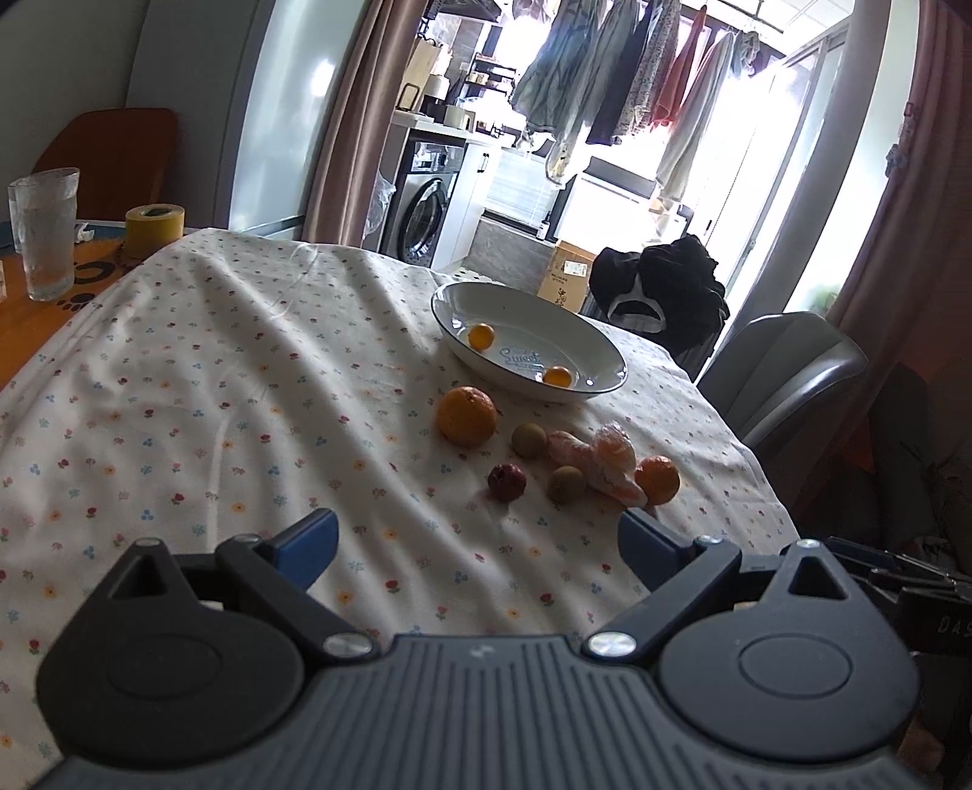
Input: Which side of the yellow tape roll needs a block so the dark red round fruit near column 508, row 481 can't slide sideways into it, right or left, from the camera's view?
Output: Right.
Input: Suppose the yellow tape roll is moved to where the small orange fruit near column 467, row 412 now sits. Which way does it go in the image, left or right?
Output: Right.
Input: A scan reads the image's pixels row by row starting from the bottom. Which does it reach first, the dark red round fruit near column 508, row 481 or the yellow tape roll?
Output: The dark red round fruit.
